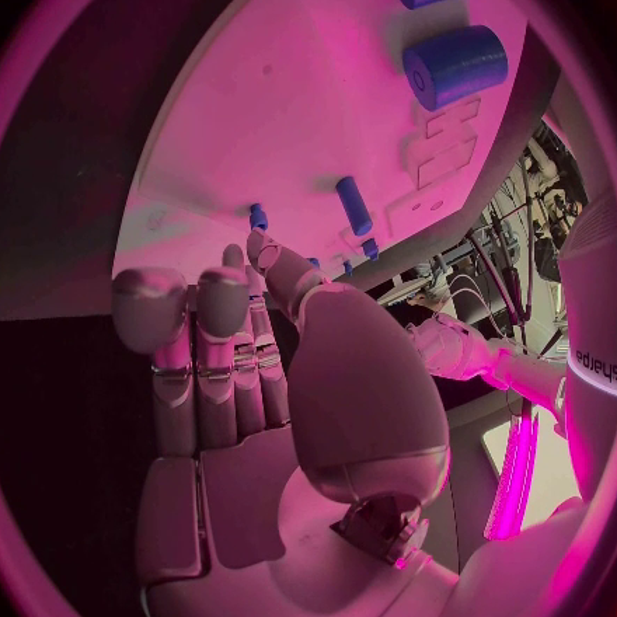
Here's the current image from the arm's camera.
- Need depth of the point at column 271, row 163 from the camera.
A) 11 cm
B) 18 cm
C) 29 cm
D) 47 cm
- A
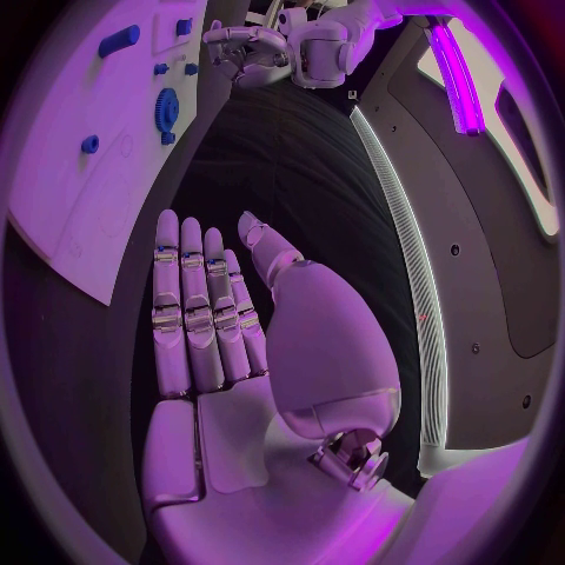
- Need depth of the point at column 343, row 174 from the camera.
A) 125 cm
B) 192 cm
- A
